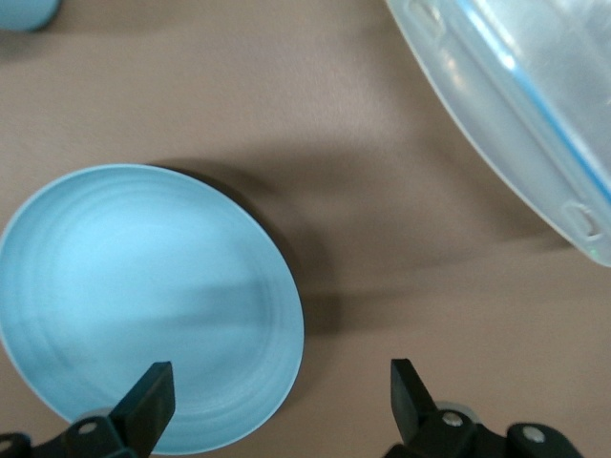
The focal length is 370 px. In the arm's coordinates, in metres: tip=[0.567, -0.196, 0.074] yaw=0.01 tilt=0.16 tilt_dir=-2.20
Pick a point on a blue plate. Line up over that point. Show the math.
Blue plate: at (135, 267)
Where the gripper would land: (299, 301)
Offset right in the image: about -0.111 m
Offset up in the image: about 0.015 m
Image right, in the arm's axes = (cos(yaw), sin(yaw)) = (cos(0.01), sin(0.01)) = (1.000, 0.010)
Image up, in the arm's axes = (-sin(yaw), cos(yaw)) = (-0.010, 1.000)
Move = offset right * image right + offset up * image up = -0.111 * (1.000, 0.010) + 0.015 * (-0.010, 1.000) = (-0.111, 0.014) m
New position = tip + move = (0.567, -0.196) + (-0.111, 0.014) = (0.456, -0.182) m
Distance to move = sqrt((-0.111)^2 + 0.014^2) = 0.112 m
Lined up before the move (within 0.02 m)? 0.112 >= 0.02, so no
